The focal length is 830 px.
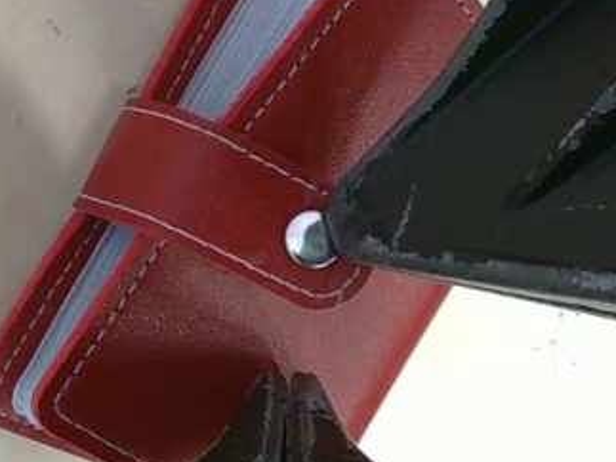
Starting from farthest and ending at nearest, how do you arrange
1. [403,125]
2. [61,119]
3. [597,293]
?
1. [61,119]
2. [403,125]
3. [597,293]

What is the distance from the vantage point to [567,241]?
0.332ft

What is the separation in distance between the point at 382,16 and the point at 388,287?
4.8 centimetres

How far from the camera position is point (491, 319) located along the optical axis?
215 millimetres

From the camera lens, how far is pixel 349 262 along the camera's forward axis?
13.3cm

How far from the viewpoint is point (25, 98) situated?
0.141m

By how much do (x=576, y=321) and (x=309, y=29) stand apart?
0.450 feet

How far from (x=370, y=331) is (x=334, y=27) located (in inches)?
2.16

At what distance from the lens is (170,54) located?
151 mm

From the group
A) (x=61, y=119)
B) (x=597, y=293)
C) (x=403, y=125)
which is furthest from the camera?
(x=61, y=119)

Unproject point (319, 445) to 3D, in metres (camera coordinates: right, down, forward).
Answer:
(0.001, 0.028, 0.105)

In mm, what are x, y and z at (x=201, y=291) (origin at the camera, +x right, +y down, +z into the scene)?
(-18, 10, 136)

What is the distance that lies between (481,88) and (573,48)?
14 mm

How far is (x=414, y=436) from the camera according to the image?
20.8 cm

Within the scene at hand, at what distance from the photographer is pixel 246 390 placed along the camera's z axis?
142 mm

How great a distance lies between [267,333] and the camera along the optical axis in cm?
14.3

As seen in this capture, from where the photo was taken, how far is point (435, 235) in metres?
0.116

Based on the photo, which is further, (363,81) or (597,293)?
(363,81)

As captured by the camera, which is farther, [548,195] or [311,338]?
[311,338]

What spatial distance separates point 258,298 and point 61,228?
3.6 cm

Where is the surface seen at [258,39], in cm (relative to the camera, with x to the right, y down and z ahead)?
(-0.9, -3.4, 14.9)

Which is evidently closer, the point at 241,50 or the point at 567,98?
the point at 567,98
